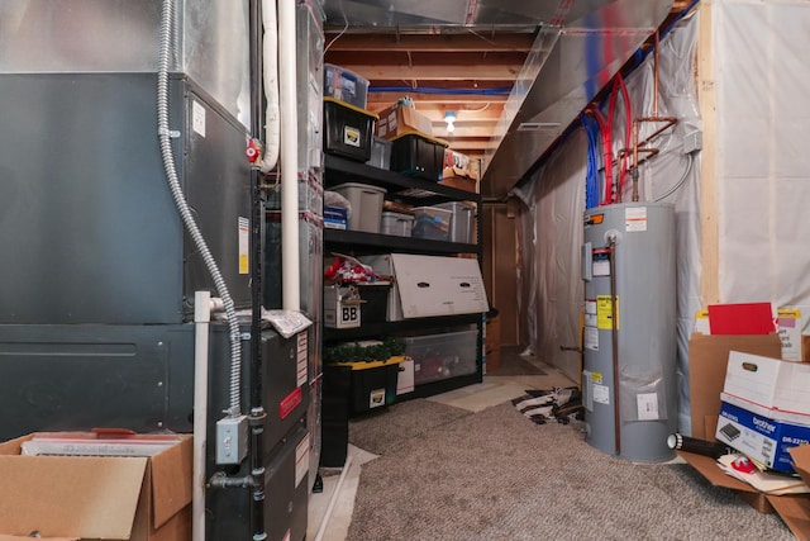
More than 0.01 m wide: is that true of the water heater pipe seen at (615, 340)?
yes
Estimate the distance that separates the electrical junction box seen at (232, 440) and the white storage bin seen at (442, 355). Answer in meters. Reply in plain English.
Looks like 2.09 m.
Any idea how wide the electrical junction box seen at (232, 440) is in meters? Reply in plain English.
Somewhere near 0.07 m.
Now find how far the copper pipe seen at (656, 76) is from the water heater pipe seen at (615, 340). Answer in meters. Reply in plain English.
1.33 m
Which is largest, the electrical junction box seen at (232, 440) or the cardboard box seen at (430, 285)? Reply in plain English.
Looks like the cardboard box.
